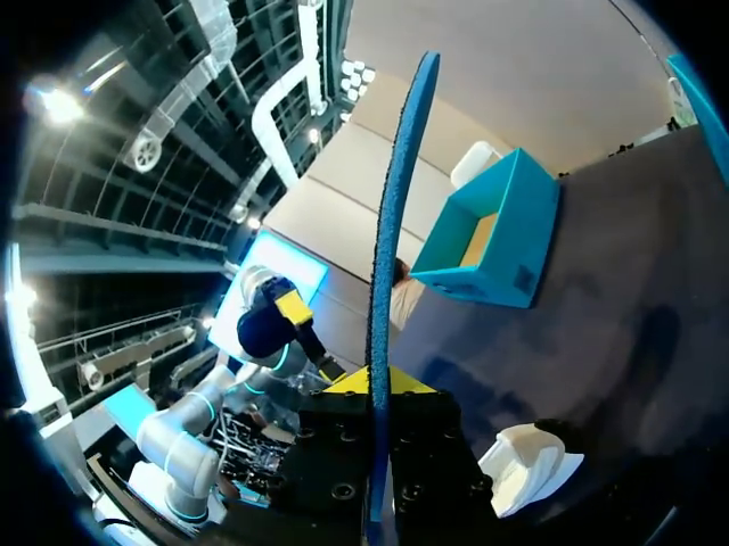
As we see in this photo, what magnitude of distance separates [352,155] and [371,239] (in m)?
0.90

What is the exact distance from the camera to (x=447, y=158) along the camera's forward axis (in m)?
2.09

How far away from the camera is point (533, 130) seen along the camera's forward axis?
1066 mm

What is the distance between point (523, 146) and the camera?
1.27m

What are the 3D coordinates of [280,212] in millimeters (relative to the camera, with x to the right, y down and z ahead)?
(-852, -576, 1861)

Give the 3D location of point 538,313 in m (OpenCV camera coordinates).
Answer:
(0.271, 0.058, 0.347)

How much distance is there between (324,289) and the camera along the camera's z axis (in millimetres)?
1874

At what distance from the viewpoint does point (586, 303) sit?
0.26 m

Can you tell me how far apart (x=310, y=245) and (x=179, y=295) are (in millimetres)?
5042

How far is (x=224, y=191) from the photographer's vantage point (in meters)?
4.57

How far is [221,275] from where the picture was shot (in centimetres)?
549.5

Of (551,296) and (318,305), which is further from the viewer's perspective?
(318,305)

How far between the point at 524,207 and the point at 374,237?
178.5 centimetres

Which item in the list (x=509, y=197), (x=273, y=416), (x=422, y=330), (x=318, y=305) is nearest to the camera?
(x=509, y=197)

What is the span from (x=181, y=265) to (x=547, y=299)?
588.9cm

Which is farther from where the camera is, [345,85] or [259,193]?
[259,193]

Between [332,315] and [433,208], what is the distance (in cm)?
141.1

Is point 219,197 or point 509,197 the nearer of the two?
point 509,197

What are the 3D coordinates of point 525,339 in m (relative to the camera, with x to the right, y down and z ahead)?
(0.247, 0.102, 0.348)

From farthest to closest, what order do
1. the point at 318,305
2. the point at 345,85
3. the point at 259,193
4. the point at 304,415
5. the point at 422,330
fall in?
the point at 259,193 > the point at 345,85 > the point at 318,305 > the point at 422,330 > the point at 304,415

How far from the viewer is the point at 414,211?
2.25 m

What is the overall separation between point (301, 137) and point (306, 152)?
1.586ft

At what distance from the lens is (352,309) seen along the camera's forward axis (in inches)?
76.23
